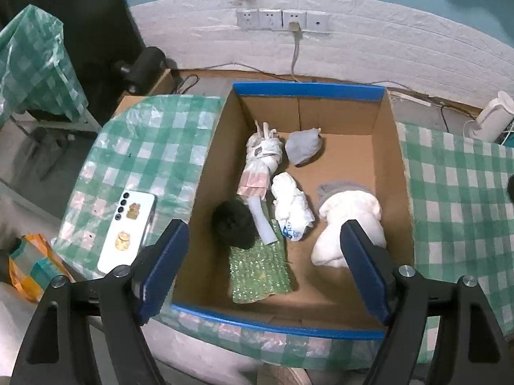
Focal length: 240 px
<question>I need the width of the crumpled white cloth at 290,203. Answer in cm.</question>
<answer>About 4.5 centimetres</answer>
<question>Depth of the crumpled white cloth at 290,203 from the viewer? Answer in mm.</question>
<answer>About 292 millimetres</answer>
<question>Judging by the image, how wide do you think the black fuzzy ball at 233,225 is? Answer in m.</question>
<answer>About 0.052 metres</answer>
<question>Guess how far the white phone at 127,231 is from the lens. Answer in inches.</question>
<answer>About 13.4 inches</answer>
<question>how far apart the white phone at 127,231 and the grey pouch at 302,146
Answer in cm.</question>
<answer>About 31.5 centimetres</answer>
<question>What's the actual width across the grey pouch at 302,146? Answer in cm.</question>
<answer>About 5.7 centimetres</answer>
